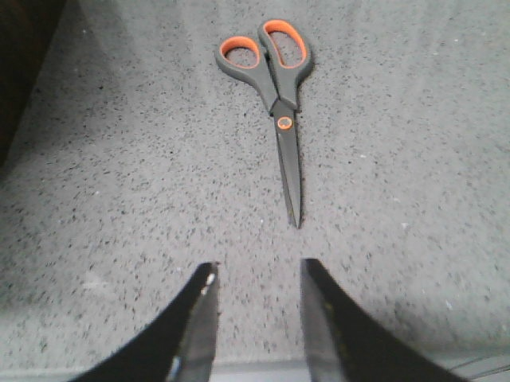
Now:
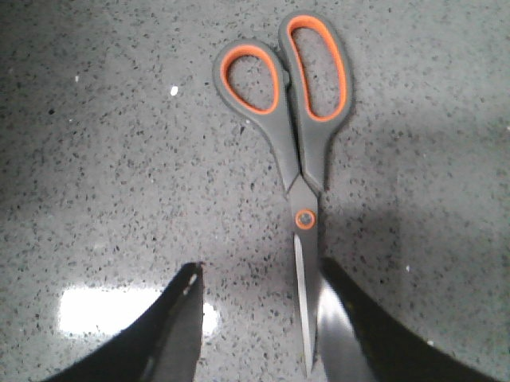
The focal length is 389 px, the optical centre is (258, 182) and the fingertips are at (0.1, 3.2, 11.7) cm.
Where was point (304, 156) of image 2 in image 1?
[280, 88]
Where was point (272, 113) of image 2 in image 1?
[255, 67]
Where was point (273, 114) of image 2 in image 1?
[257, 67]
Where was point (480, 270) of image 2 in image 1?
[426, 148]
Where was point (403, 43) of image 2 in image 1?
[343, 33]
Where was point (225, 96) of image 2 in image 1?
[223, 62]
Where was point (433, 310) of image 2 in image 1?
[394, 177]
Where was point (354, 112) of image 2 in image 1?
[314, 69]
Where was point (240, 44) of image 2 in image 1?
[231, 38]
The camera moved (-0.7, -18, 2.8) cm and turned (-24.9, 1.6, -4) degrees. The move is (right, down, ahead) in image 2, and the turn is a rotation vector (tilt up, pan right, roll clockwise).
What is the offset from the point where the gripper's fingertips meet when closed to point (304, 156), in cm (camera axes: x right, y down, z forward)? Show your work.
Same point in image 1: (280, 88)
Lens distortion: small
With the camera's turn undone = (280, 88) rotated by (24.9, -1.6, 4) degrees = (288, -125)
Shift in y = -125 − 156 = -281 px
Pixels from centre = -125 − 182 = -307 px
Depth = (focal length × move down − pixels from centre × move ahead) ÷ shift = (389 × (-18) − (-307) × 2.8) ÷ (-281) = (-7002 − (-859.6)) ÷ (-281) = -6142.4 ÷ (-281) = 21.9 cm
Right of the camera = (x − centre x) × depth ÷ focal length = (304 − 258) × 21.9 ÷ 389 = 2.6 cm
Down from the camera = (y − centre y) × depth ÷ focal length = (156 − 182) × 21.9 ÷ 389 = -1.5 cm
Offset = (right, down, depth) − fingertips = (2.6, -1.5, 21.9) − (0.1, 3.2, 11.7) = (2.5, -4.7, 10.2) cm
Would closing now pinch that exact spot? no
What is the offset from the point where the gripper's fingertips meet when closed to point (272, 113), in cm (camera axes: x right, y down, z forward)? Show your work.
Same point in image 1: (255, 67)
Lens distortion: small
With the camera's turn undone = (255, 67) rotated by (24.9, -1.6, 4) degrees = (259, -161)
Shift in y = -161 − 113 = -274 px
Pixels from centre = -161 − 182 = -343 px
Depth = (focal length × move down − pixels from centre × move ahead) ÷ shift = (389 × (-18) − (-343) × 2.8) ÷ (-274) = (-7002 − (-960.4)) ÷ (-274) = -6041.6 ÷ (-274) = 22.0 cm
Right of the camera = (x − centre x) × depth ÷ focal length = (272 − 258) × 22.0 ÷ 389 = 0.8 cm
Down from the camera = (y − centre y) × depth ÷ focal length = (113 − 182) × 22.0 ÷ 389 = -3.9 cm
Offset = (right, down, depth) − fingertips = (0.8, -3.9, 22.0) − (0.1, 3.2, 11.7) = (0.7, -7.1, 10.3) cm
Would closing now pinch that exact spot? no
